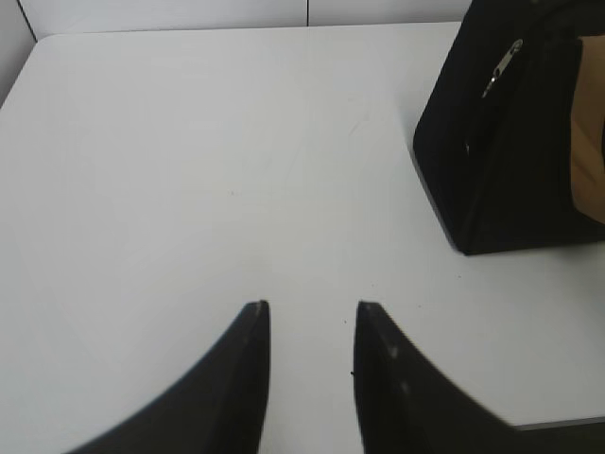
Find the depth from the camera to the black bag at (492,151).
Looking through the camera, the black bag at (492,151) is about 14.4 in away.

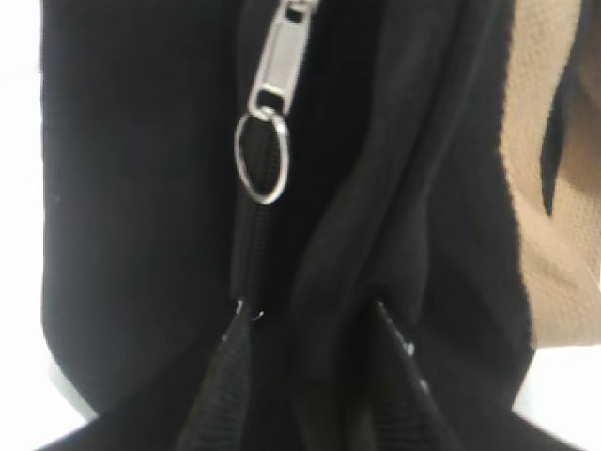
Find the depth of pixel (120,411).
Looking through the camera, pixel (120,411) is about 2.8 in away.

